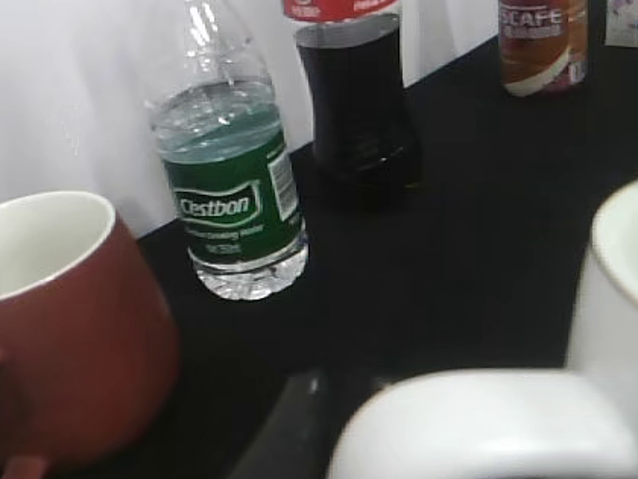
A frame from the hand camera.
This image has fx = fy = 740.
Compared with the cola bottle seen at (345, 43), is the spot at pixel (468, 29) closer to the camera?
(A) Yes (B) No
(B)
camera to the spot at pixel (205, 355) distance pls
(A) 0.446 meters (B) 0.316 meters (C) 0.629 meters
(B)
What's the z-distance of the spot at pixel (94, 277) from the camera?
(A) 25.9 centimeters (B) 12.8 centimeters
(A)
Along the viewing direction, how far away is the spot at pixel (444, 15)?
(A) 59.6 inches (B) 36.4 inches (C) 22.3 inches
(C)
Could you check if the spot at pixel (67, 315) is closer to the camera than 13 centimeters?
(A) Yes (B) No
(B)
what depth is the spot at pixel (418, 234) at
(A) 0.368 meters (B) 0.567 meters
(A)
